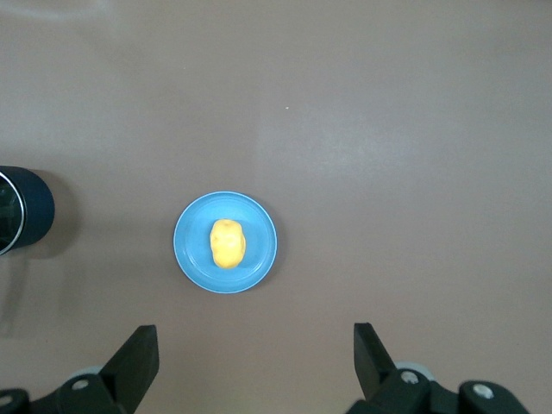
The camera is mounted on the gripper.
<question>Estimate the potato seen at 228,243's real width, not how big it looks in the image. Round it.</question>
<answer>6 cm</answer>
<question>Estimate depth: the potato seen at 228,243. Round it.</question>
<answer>61 cm</answer>
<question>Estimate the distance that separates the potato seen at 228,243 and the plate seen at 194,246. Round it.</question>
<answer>9 cm</answer>
